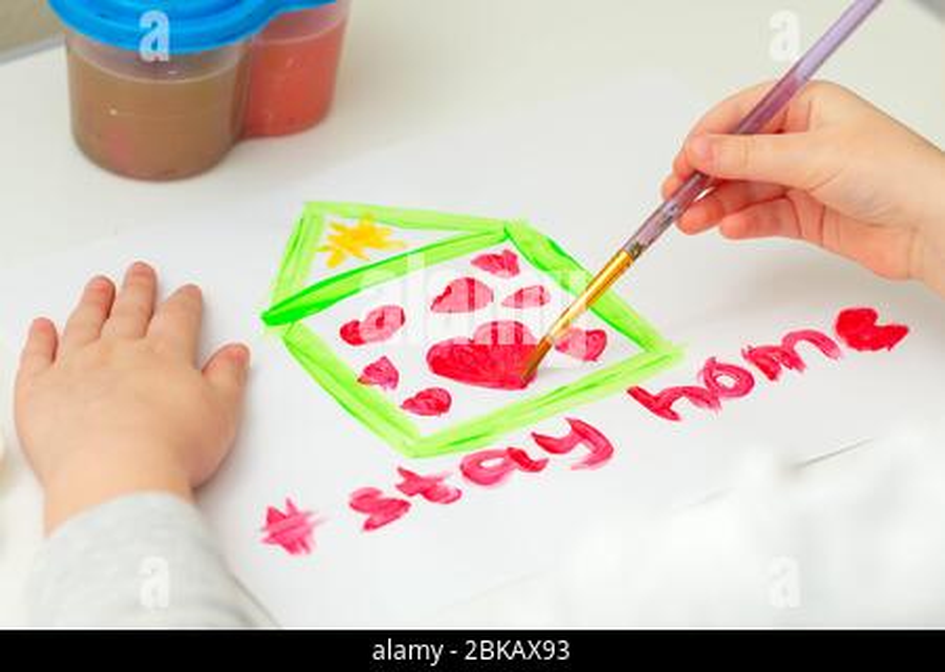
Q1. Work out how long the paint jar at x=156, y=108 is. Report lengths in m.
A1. 0.063

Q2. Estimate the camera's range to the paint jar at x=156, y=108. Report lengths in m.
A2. 0.852

